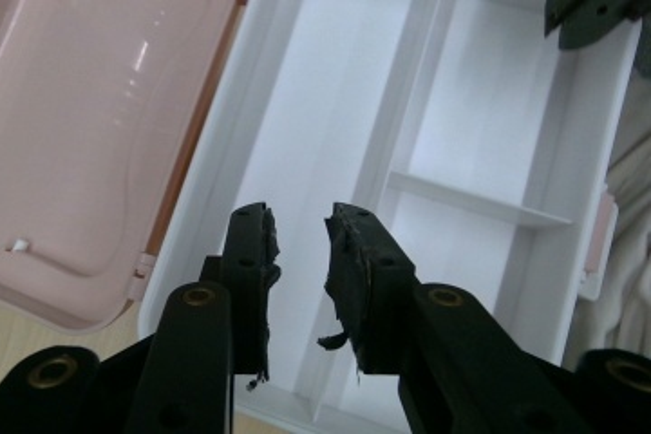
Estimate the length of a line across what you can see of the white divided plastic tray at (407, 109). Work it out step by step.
Physical size ≈ 16.0 cm
Edge pixels: (195, 156), (583, 261)
Size in the image = sqrt((583 - 195)^2 + (261 - 156)^2) = 402 px
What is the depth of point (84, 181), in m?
0.247
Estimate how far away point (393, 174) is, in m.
0.177
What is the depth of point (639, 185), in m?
0.284
